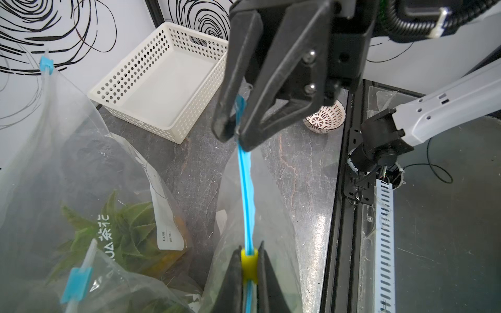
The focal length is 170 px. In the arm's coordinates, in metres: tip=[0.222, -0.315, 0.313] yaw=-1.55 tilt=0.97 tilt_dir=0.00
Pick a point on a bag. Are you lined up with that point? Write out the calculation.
Bag: pixel (82, 189)
Spot straight below the gripper: (249, 257)
Offset right in the picture: about -0.164 m
Offset up in the picture: about 0.056 m
Picture right, in the arm's axes = (cos(yaw), sin(yaw)) = (cos(-1.55), sin(-1.55)) = (0.021, -1.000)
Picture up, in the arm's axes = (-sin(yaw), cos(yaw)) = (1.000, 0.021)
Move = offset right * picture right + offset up * picture up = -0.164 * (0.021, -1.000) + 0.056 * (1.000, 0.021) = (0.053, 0.165) m
Goal = tip + move = (0.222, -0.315) + (0.053, 0.165) = (0.275, -0.150) m
Length of the move = sqrt(0.053^2 + 0.165^2) = 0.173 m
Lined up (within 0.02 m)? 0.173 >= 0.02, so no
